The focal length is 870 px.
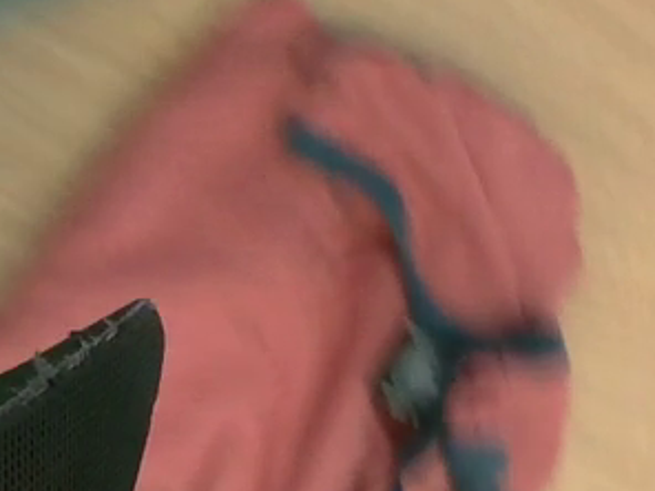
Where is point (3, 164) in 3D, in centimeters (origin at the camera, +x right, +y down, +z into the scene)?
(-13.5, -3.4, 38.4)

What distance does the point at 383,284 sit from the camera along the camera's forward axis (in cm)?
39.9

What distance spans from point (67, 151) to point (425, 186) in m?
0.16

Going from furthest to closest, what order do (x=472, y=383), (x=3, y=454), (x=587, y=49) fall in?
(x=587, y=49) → (x=472, y=383) → (x=3, y=454)

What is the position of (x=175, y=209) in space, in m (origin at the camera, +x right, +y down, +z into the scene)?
(-0.063, -0.016, 0.377)

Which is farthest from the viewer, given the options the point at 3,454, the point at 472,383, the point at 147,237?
the point at 472,383

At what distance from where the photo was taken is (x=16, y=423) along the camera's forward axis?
102 mm

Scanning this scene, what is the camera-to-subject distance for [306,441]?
41.8 cm

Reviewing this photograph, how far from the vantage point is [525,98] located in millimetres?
455

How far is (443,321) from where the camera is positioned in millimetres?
408

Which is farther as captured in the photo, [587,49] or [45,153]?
[587,49]

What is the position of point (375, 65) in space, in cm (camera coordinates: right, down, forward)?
(2.2, -8.1, 38.8)

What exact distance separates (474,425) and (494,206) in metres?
0.11

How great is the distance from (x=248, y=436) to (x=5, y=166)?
0.509 ft

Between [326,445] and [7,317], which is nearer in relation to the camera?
[7,317]

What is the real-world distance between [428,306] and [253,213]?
92mm

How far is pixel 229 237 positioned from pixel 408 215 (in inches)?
3.12

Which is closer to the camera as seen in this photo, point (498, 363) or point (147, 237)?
point (147, 237)

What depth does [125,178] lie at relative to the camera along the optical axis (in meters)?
0.38

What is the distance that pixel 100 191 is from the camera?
15.26 inches

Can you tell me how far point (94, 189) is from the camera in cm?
39.0

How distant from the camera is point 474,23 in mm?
443

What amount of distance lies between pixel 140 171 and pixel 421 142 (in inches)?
4.81
